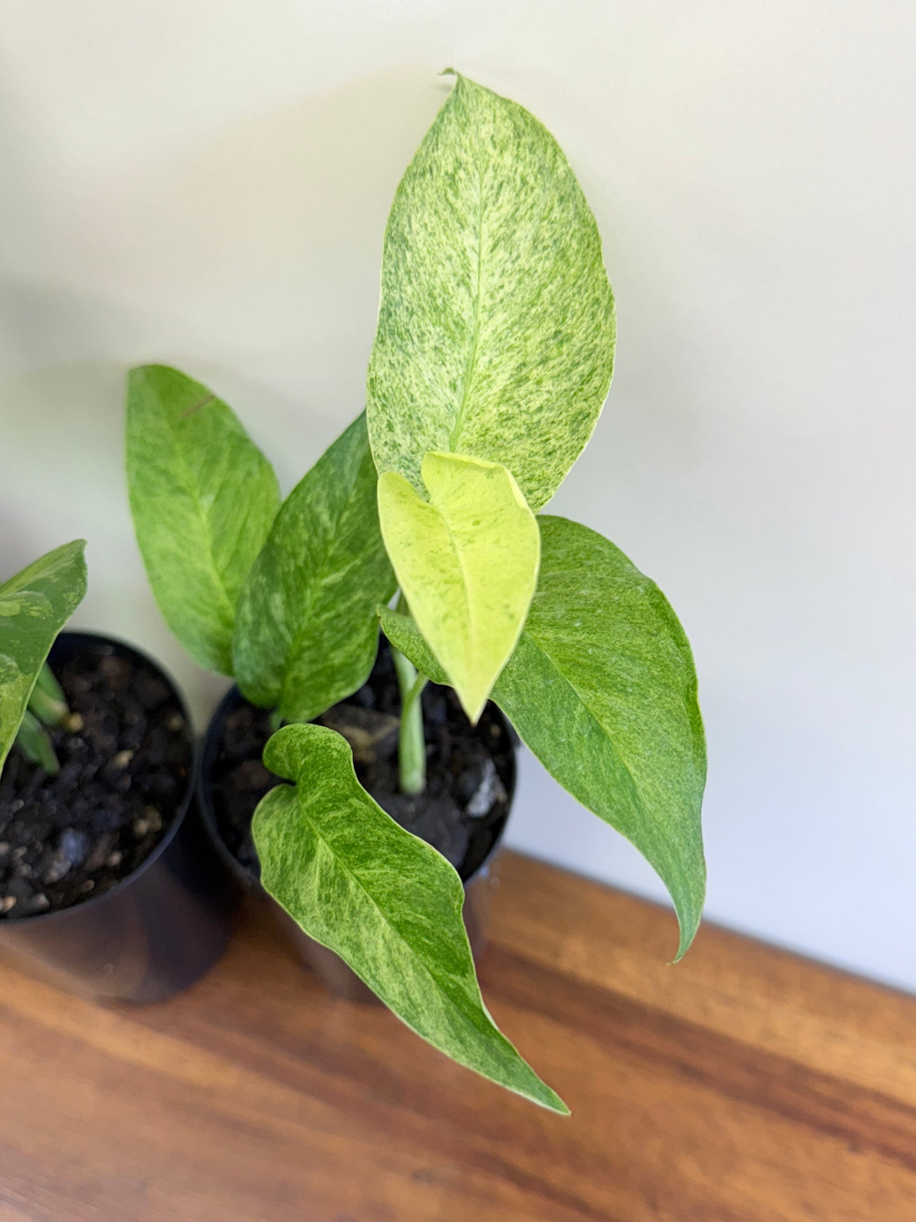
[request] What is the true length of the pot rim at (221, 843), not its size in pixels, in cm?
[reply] 12.9
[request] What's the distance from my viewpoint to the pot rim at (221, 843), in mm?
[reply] 437
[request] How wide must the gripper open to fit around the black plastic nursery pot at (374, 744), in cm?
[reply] 13.4
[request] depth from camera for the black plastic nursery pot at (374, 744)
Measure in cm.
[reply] 47.4
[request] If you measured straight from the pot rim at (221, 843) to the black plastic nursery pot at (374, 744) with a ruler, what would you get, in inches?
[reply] 3.0
